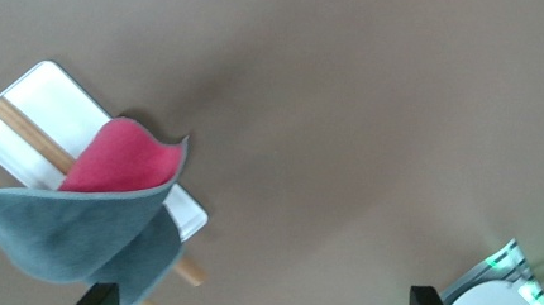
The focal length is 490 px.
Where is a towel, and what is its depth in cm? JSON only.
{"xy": [105, 229], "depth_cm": 39.1}
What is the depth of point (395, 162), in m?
0.61
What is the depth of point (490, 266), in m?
0.70
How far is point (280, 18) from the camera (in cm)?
51.4
